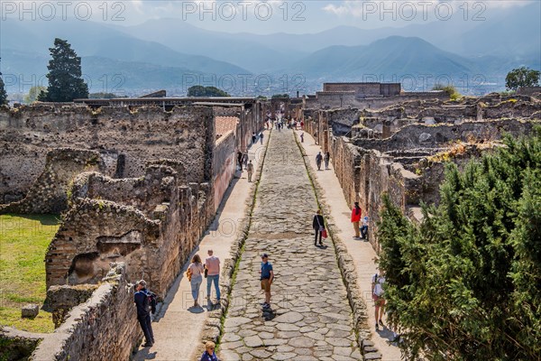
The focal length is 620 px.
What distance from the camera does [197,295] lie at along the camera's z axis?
44.5 ft

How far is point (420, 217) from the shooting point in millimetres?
13398

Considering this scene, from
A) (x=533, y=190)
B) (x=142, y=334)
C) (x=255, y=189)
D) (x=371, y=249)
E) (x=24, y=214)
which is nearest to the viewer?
(x=533, y=190)

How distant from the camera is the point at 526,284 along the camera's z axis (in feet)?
21.2

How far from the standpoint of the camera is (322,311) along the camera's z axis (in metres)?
13.6

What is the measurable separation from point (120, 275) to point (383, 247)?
4.20 metres

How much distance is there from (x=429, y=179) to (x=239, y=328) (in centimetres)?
570

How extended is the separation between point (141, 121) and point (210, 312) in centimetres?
1288

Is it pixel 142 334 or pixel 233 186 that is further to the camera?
pixel 233 186

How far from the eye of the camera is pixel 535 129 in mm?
8609

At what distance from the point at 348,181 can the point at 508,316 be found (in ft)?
60.9

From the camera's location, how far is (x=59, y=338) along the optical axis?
731 centimetres

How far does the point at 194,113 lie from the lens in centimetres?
2408

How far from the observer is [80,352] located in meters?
7.80

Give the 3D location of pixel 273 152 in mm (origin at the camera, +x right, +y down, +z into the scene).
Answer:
(226, -2035, 44781)

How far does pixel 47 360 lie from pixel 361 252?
1205 cm

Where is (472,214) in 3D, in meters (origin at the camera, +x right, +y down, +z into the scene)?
(2.44, 0.41, 7.57)

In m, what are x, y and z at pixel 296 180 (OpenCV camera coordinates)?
(1.30, -0.02, 31.69)

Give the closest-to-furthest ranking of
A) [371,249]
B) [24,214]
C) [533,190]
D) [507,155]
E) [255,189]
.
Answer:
[533,190] < [507,155] < [371,249] < [24,214] < [255,189]

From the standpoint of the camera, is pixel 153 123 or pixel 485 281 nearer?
pixel 485 281

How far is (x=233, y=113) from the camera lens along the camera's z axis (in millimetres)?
42094

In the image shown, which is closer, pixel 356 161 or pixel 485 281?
pixel 485 281

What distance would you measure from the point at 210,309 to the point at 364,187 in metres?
8.83
